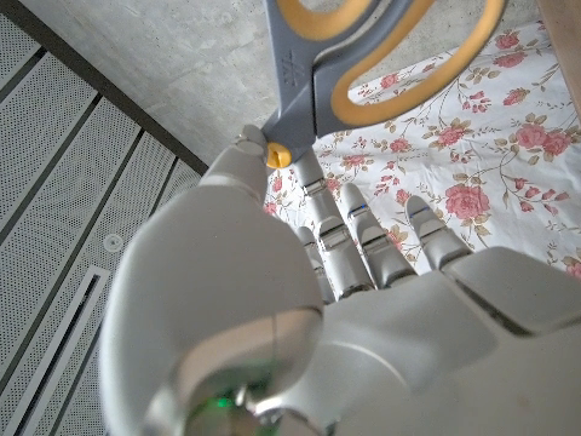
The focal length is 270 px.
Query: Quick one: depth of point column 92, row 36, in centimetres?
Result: Somewhere near 115.8 centimetres.
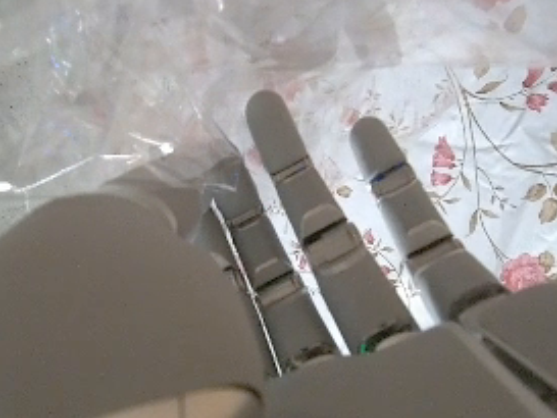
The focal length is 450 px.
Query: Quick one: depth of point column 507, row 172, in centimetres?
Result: Somewhere near 54.4 centimetres.
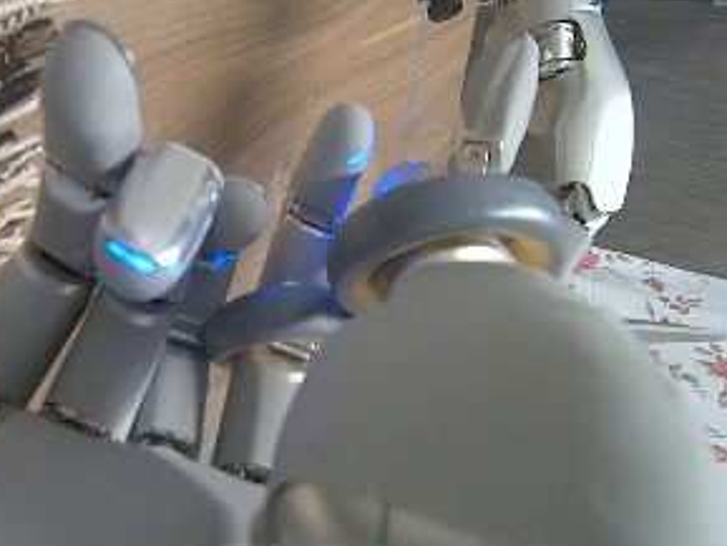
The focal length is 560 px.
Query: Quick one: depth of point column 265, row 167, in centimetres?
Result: Somewhere near 41.6 centimetres.
